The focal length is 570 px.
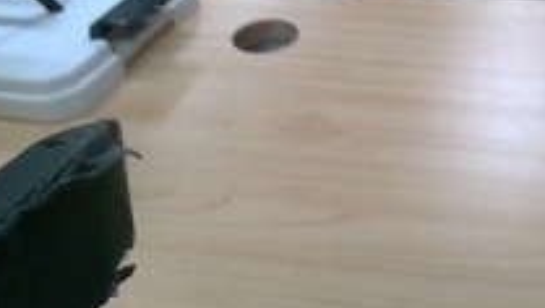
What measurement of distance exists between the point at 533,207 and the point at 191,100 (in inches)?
8.49

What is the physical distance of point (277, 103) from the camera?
356 millimetres

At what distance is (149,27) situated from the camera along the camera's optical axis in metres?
0.418

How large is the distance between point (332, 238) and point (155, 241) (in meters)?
0.085

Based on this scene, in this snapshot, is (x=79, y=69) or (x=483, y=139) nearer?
(x=483, y=139)

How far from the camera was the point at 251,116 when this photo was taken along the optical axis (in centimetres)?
35.0

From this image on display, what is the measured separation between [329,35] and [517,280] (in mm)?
234

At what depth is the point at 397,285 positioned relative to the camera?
24.5 cm

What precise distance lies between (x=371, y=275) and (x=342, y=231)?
0.029 m

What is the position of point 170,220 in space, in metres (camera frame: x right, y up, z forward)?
(-0.049, -0.032, 0.294)

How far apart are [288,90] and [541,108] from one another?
15.7cm

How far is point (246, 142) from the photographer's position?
33.2 centimetres

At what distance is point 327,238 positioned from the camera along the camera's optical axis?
0.270 m

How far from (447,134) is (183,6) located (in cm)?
24.1

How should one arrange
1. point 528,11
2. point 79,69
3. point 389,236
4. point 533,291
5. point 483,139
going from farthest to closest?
1. point 528,11
2. point 79,69
3. point 483,139
4. point 389,236
5. point 533,291

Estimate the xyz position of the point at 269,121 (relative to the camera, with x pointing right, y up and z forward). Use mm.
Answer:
(-1, 20, 343)

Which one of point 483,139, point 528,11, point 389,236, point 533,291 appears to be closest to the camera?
point 533,291

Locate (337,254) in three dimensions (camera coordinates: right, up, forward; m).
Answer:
(0.031, -0.046, 0.262)

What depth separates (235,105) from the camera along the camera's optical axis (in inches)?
14.17

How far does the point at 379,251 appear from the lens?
26.0 cm

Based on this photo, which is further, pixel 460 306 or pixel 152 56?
pixel 152 56

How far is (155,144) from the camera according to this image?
0.341m

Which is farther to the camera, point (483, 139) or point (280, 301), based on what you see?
point (483, 139)
